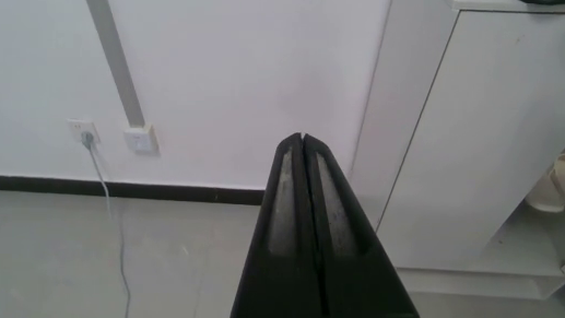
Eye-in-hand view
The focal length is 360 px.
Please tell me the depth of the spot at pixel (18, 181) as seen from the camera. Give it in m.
0.988 m
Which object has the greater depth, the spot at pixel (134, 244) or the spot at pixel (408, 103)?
The spot at pixel (134, 244)
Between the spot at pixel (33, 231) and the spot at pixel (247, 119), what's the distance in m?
0.669 m
